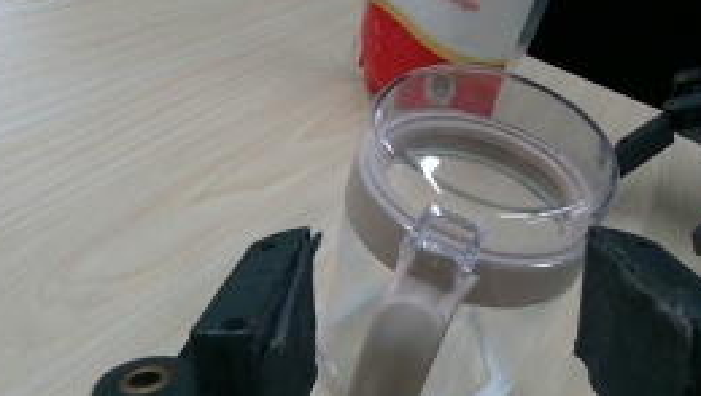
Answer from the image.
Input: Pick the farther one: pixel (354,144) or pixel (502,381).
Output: Pixel (354,144)
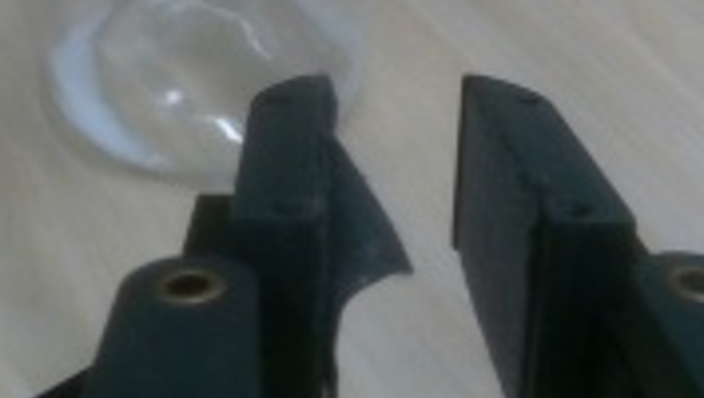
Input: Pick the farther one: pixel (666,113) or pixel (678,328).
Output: Pixel (666,113)
